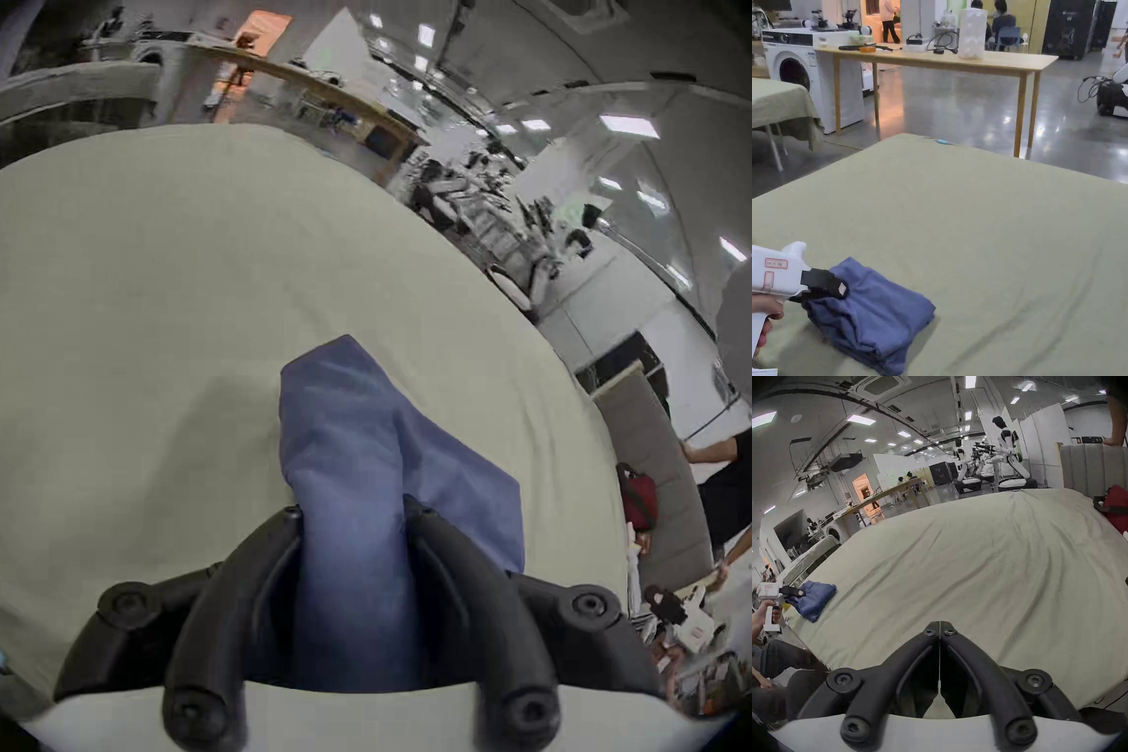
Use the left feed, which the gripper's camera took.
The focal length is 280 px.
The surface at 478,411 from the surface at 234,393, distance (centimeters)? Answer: Around 28.0 cm
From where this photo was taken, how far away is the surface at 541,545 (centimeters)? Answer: Around 26.9 cm
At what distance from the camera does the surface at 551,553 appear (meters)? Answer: Around 0.275 m
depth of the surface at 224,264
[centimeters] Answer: Around 21.9 cm
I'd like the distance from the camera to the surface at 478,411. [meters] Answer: Around 0.334 m
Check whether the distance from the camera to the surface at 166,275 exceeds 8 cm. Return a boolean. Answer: True
